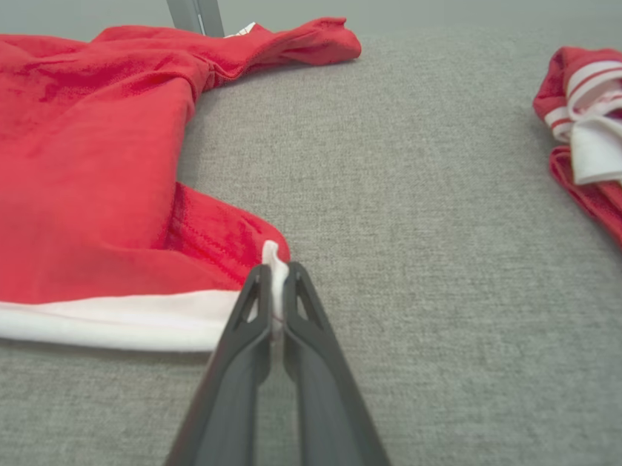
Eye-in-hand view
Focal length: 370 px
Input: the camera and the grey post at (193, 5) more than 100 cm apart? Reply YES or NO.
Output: NO.
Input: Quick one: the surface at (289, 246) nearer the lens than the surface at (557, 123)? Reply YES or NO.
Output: YES.
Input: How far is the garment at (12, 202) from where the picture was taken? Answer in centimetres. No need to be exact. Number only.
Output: 13
